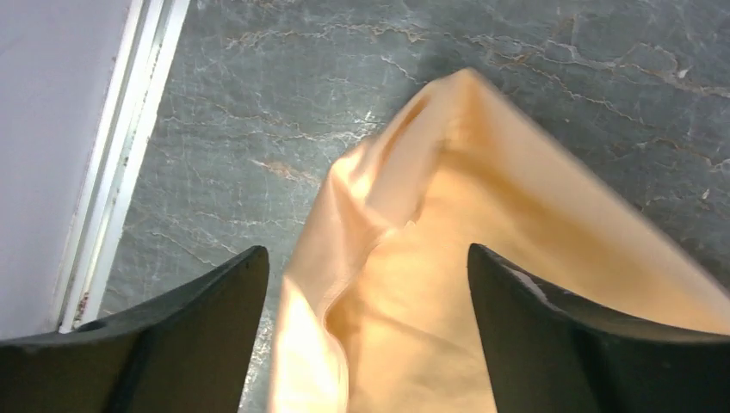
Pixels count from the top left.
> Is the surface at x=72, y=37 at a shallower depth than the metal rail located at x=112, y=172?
Yes
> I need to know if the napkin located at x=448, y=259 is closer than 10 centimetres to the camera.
No
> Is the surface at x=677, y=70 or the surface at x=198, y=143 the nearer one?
The surface at x=677, y=70
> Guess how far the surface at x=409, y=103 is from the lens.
25.0 centimetres
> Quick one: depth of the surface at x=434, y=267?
28.2 centimetres
